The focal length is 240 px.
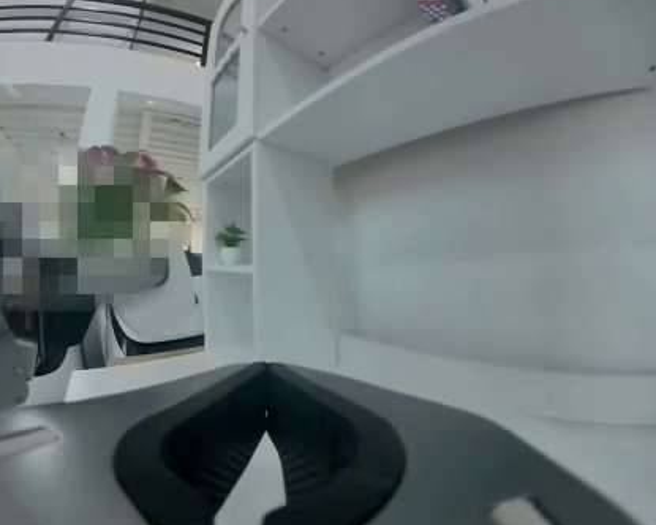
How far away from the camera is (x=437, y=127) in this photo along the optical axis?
41.0 cm

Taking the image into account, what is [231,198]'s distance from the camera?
647 millimetres

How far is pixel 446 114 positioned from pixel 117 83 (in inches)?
85.48

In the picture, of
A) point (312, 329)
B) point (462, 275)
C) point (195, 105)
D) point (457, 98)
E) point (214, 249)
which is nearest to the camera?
point (457, 98)

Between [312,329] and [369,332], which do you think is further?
[369,332]

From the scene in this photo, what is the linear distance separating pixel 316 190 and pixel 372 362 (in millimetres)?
416

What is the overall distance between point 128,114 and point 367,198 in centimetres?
234.6

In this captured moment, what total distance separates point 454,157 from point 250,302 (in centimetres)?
64.9

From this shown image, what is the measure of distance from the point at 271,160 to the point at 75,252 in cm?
40.5

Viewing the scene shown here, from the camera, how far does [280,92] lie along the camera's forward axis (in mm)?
453

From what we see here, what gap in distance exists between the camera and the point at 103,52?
2.953 feet

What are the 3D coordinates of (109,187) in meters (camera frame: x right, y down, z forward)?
(-0.130, -0.046, 0.102)

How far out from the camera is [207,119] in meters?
0.564

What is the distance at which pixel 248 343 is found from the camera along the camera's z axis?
2.284 feet

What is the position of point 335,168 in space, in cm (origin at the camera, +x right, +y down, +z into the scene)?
(3.0, -27.3, 67.4)

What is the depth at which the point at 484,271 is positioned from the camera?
0.437 meters

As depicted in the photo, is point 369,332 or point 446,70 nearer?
point 446,70

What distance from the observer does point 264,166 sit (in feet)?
1.387

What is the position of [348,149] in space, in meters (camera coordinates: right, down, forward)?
(0.052, -0.244, 0.495)

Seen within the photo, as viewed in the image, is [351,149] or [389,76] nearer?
[389,76]

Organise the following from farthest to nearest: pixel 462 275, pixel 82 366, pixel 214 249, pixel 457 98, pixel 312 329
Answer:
pixel 82 366
pixel 214 249
pixel 312 329
pixel 462 275
pixel 457 98

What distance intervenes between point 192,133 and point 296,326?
2588mm

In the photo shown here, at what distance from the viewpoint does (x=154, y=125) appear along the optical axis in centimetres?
173.5
